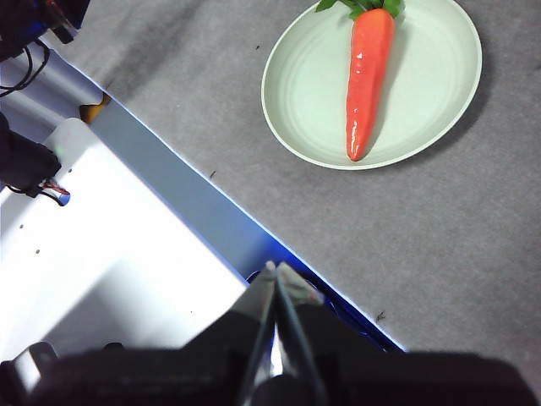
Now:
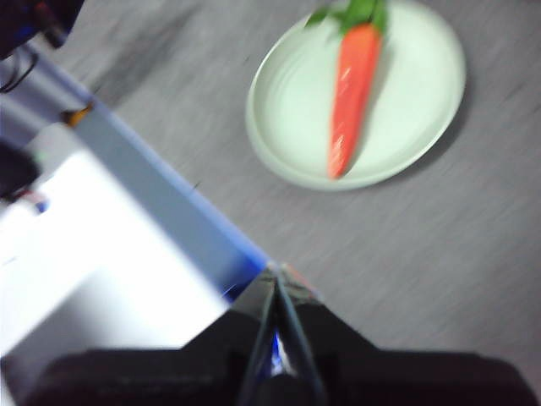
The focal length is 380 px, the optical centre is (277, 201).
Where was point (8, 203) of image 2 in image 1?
[29, 198]
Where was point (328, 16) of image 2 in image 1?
[339, 0]
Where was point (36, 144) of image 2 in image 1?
[54, 138]
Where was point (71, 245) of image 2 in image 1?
[92, 237]
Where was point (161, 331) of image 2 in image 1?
[184, 319]
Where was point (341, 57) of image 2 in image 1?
[356, 38]
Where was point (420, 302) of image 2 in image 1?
[444, 283]
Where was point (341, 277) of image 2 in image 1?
[361, 260]
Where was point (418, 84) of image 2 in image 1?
[435, 63]
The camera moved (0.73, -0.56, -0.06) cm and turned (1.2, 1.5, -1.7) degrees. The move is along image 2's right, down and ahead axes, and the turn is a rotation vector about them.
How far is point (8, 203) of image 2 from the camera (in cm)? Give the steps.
Same point in image 1: (29, 198)
Lens distortion: small
Without the rotation = (29, 198) rotated by (-1.2, -1.5, 1.7) degrees = (15, 198)
Disparity in x = 15 − 8 = 7 px, too small to triangulate
Depth by eye ≈ 47.4 cm
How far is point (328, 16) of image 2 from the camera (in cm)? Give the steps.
Same point in image 1: (339, 0)
Lens distortion: small
Without the rotation = (339, 0) rotated by (-1.2, -1.5, 1.7) degrees = (334, 13)
Disparity in x = 334 − 328 = 6 px, too small to triangulate
Depth by eye ≈ 39.5 cm
